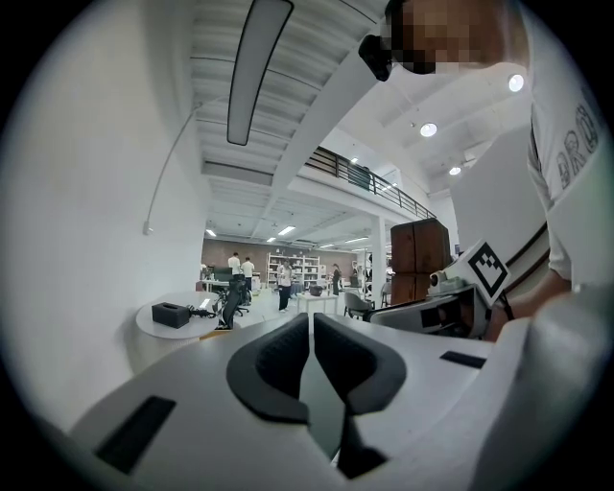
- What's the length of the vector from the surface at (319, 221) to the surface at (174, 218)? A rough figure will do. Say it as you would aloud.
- Three hundred eighty-three centimetres
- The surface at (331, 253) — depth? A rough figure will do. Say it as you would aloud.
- Five hundred ninety-four centimetres
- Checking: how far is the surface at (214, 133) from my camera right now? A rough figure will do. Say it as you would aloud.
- One hundred twenty-seven centimetres
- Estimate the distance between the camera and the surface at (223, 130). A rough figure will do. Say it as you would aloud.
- One hundred twenty-six centimetres
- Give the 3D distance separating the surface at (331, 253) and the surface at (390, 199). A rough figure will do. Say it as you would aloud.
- Three hundred six centimetres
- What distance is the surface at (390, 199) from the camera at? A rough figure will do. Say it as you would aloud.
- Three hundred ninety-six centimetres
